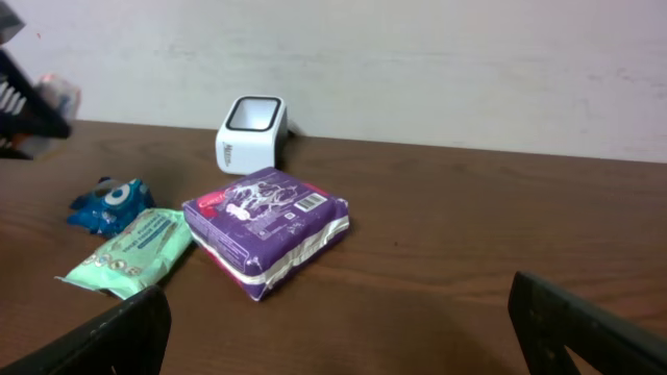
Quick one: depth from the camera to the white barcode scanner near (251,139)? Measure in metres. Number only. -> 0.468
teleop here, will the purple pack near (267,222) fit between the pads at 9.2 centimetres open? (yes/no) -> No.
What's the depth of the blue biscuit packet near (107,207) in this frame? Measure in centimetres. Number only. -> 34.2
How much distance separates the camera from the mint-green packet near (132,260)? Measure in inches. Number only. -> 12.1
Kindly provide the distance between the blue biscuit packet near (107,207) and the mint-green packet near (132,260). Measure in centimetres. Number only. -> 7.5
